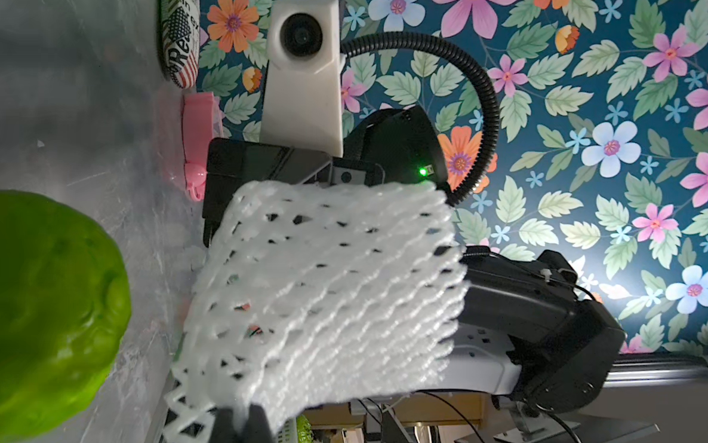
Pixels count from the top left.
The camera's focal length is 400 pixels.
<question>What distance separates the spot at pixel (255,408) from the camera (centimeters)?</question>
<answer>Estimated at 8.9 cm.</answer>
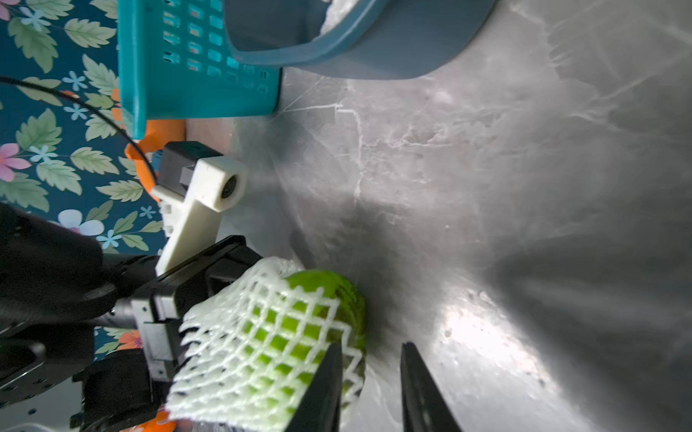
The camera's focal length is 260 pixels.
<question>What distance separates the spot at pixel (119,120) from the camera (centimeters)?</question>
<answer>Estimated at 58.4 cm.</answer>
